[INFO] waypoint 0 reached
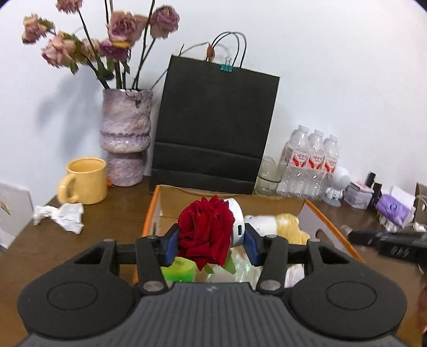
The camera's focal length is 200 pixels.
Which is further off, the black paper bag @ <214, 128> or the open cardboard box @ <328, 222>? black paper bag
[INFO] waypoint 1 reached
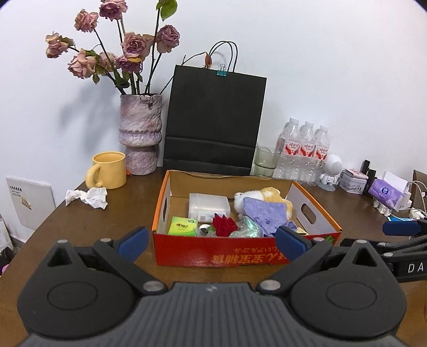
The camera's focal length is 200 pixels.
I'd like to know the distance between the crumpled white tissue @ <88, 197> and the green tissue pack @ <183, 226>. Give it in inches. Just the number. 9.7
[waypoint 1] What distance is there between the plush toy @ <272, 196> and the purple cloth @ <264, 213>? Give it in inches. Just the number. 2.9
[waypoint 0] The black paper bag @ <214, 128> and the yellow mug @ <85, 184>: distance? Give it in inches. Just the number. 12.0
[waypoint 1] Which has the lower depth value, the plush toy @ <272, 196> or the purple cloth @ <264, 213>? purple cloth
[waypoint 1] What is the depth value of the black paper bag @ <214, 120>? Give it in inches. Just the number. 20.7
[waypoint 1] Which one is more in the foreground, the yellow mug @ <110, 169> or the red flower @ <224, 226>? red flower
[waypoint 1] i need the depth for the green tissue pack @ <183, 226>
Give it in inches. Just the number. 14.1
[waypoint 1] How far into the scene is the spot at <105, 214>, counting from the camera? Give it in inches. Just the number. 15.2
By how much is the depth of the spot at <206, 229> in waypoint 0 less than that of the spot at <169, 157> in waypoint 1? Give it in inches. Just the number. 16.8
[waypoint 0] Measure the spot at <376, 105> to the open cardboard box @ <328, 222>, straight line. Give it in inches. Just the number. 23.5
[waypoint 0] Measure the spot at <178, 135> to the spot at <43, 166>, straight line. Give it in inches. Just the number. 21.8
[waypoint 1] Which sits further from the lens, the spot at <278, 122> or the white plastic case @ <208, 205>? spot at <278, 122>
